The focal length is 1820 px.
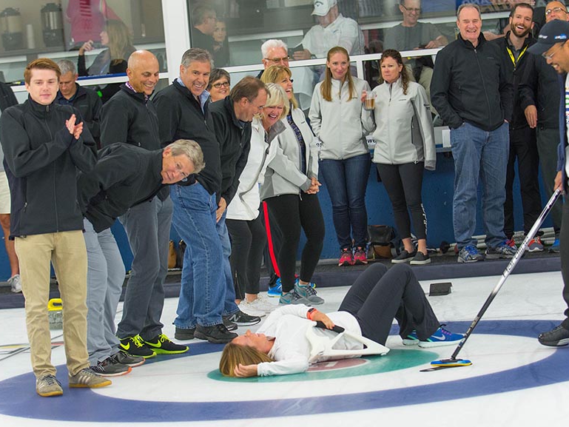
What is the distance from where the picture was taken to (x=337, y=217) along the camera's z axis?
15.8m

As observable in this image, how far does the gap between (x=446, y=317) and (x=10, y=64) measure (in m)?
7.46

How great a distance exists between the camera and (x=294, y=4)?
17.2 metres

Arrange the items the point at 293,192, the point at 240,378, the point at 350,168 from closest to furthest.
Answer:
the point at 240,378 → the point at 293,192 → the point at 350,168

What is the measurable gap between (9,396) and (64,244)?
93 cm

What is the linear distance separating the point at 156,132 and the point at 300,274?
3630 mm

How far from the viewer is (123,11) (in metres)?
17.5

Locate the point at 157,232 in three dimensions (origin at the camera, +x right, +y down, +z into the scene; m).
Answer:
(-0.74, 0.11, 10.66)

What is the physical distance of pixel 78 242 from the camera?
8.88 metres

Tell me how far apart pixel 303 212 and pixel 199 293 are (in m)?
2.54

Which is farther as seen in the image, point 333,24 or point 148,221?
point 333,24

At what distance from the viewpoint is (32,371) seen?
34.0ft

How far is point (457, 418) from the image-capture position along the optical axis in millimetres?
7014

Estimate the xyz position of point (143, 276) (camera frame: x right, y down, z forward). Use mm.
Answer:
(-781, 349, 10111)

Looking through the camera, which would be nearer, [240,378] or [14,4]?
[240,378]

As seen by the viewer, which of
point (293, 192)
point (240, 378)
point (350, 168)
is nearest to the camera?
point (240, 378)

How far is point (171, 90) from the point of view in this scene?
11.0 meters

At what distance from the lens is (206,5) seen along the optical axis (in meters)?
17.4

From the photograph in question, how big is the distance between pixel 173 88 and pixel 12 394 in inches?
99.3

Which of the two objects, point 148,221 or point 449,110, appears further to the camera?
point 449,110

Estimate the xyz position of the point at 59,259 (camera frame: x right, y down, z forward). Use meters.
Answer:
(-1.10, 0.22, 8.87)

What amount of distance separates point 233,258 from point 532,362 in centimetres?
451

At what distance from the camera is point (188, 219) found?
1092 cm
